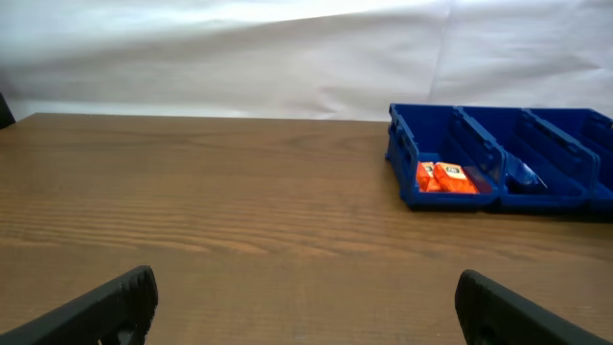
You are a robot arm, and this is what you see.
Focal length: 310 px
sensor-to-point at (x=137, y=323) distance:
91mm
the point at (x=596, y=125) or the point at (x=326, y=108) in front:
the point at (x=596, y=125)
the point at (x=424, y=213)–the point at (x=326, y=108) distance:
293mm
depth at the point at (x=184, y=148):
503mm
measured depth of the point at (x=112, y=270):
295mm
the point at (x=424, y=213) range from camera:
377mm
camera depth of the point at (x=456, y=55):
530mm
